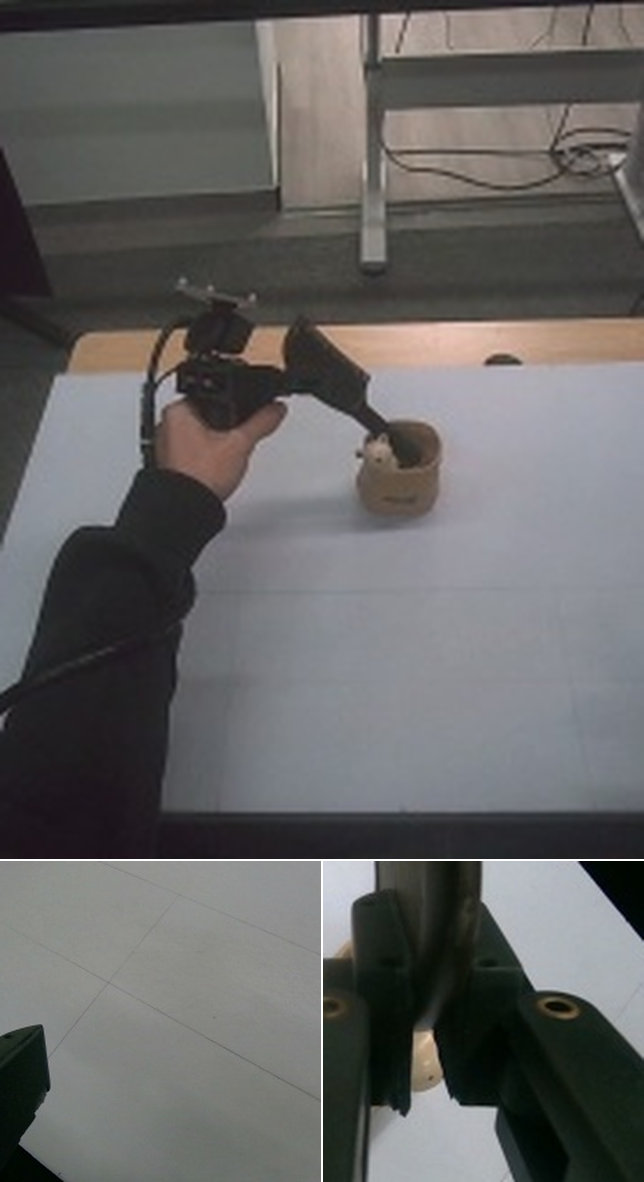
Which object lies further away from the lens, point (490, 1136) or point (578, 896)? I think point (578, 896).
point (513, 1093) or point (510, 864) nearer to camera Point (513, 1093) is nearer.
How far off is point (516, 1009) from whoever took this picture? That's 3.4 inches.
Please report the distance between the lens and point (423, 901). Estimated at 3.1 inches.
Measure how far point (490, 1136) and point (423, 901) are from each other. Close to 10.1 inches.
